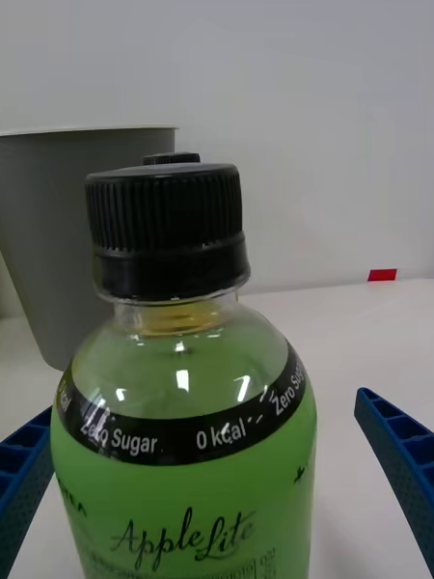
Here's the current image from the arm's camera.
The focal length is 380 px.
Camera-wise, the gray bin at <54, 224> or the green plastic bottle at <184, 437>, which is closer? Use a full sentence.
Checking the gray bin at <54, 224> against the green plastic bottle at <184, 437>, the one with less depth is the green plastic bottle.
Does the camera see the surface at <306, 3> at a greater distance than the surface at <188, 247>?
yes
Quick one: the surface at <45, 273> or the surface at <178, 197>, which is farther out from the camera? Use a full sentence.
Out of the surface at <178, 197> and the surface at <45, 273>, the one further from the camera is the surface at <45, 273>.
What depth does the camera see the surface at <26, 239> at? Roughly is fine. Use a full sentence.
Along the camera's viewing axis, the surface at <26, 239> is 324 mm out.
